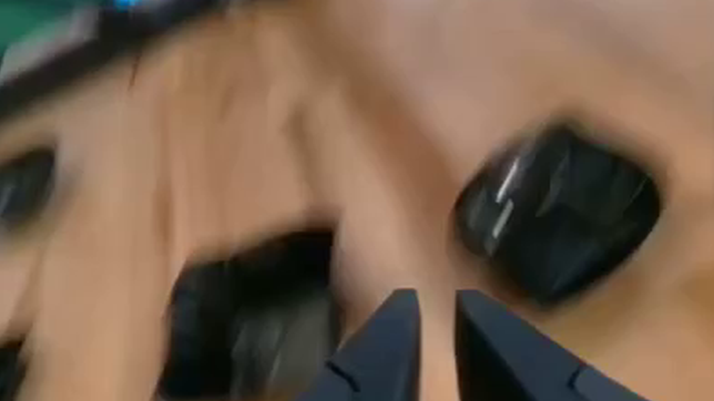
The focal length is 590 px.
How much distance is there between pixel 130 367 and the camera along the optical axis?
0.318 metres

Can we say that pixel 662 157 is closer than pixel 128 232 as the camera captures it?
Yes

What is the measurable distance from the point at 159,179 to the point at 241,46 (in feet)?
0.520

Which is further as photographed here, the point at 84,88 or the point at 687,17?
the point at 84,88

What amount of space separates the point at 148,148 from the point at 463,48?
0.253 meters

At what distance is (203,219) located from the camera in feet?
1.253

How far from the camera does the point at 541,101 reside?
333 mm

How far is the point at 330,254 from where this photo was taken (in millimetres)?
302

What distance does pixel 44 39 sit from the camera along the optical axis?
670mm

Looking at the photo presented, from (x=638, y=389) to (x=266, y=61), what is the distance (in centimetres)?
38.1

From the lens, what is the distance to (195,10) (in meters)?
0.597

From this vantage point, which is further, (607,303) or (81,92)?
(81,92)

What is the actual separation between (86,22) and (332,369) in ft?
2.164

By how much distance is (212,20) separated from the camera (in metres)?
0.590

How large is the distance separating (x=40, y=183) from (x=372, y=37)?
0.280 meters

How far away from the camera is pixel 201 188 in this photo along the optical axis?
0.407m

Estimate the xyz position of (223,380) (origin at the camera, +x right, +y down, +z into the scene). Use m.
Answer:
(-0.063, 0.085, 0.283)

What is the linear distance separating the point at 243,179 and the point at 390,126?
0.104m

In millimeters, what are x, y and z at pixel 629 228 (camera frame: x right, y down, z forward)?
(113, 12, 240)

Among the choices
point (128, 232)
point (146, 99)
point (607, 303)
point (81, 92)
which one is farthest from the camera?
point (81, 92)

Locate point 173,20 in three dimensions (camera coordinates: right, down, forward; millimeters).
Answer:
(-180, -178, 598)

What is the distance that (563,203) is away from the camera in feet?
0.852

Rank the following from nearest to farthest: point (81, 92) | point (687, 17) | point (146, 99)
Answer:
point (687, 17)
point (146, 99)
point (81, 92)
